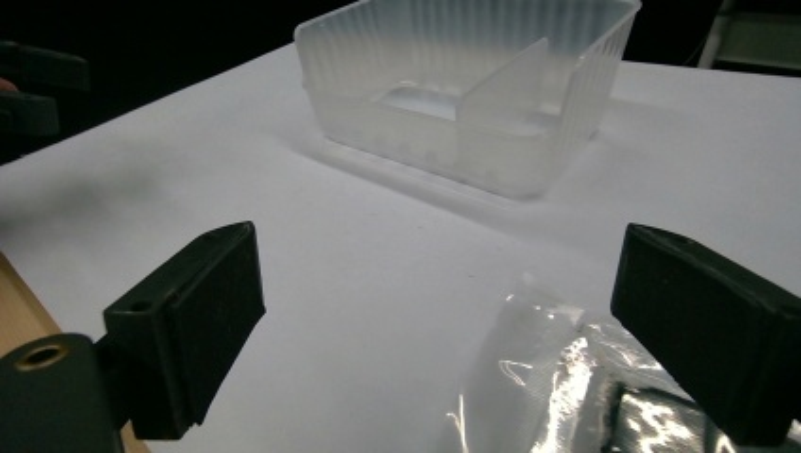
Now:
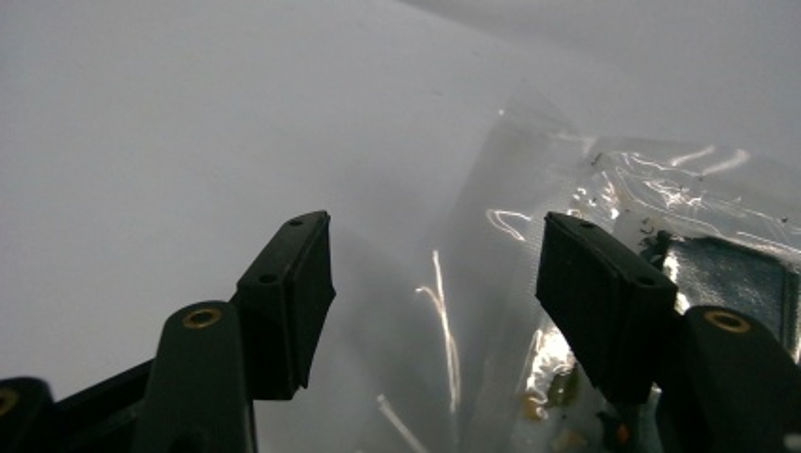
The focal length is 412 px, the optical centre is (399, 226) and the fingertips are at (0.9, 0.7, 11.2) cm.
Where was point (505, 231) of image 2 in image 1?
[511, 378]
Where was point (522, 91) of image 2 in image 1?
[528, 275]
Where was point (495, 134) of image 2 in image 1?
[507, 306]
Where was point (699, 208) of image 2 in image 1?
[652, 366]
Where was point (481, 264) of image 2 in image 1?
[492, 401]
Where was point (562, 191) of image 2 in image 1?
[555, 349]
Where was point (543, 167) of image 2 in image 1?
[541, 331]
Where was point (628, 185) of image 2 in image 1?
[602, 348]
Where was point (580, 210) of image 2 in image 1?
[567, 364]
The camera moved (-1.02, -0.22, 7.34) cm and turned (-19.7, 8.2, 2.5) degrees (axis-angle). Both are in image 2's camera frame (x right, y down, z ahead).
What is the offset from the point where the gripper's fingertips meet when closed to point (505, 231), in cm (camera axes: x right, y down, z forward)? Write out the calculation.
Same point in image 1: (511, 378)
Lens distortion: small
Corrected for the turn = (511, 378) rotated by (19.7, -8.2, -2.5) degrees = (447, 225)
Parallax in x = 447 − 505 = -58 px
Pixels from centre = 447 − 399 = 48 px
Depth = (focal length × move right − pixels from centre × move ahead) / parallax = (412 × (-1.02) − 48 × 7.34) / (-58) = (-420.24 − 352.32) / (-58) = -772.56 / (-58) = 13.3 cm
Right of the camera = (x − centre x) × depth / focal length = (505 − 399) × 13.3 / 412 = 3.4 cm
Down from the camera = (y − centre y) × depth / focal length = (231 − 226) × 13.3 / 412 = 0.2 cm
From the fingertips = (right, down, depth) − fingertips = (3.4, 0.2, 13.3) − (0.9, 0.7, 11.2) = (2.5, -0.5, 2.1) cm
Between the fingers? no
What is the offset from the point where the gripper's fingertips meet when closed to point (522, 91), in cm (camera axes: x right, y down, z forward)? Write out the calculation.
Same point in image 1: (528, 275)
Lens distortion: small
Corrected for the turn = (528, 275) rotated by (19.7, -8.2, -2.5) degrees = (466, 128)
Parallax in x = 466 − 522 = -56 px
Pixels from centre = 466 − 399 = 67 px
Depth = (focal length × move right − pixels from centre × move ahead) / parallax = (412 × (-1.02) − 67 × 7.34) / (-56) = (-420.24 − 491.78) / (-56) = -912.02 / (-56) = 16.3 cm
Right of the camera = (x − centre x) × depth / focal length = (522 − 399) × 16.3 / 412 = 4.9 cm
Down from the camera = (y − centre y) × depth / focal length = (91 − 226) × 16.3 / 412 = -5.3 cm
From the fingertips = (right, down, depth) − fingertips = (4.9, -5.3, 16.3) − (0.9, 0.7, 11.2) = (4.0, -6.0, 5.1) cm
Between the fingers? no
